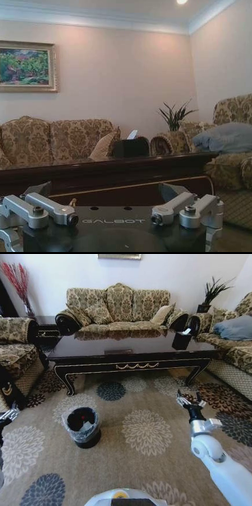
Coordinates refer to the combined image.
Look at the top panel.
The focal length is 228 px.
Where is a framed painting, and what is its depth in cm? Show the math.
Pixel: (23, 65)
Edge pixels: (23, 41), (23, 91)
Size in pixels = 91 - 41 = 50 px
Real size ≈ 64.8 cm
Depth = focal length * real size / size in pixels = 228 * 64.8 / 50 = 295.5 cm
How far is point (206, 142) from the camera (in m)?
1.62
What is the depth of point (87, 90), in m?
3.10
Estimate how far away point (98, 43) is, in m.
3.21
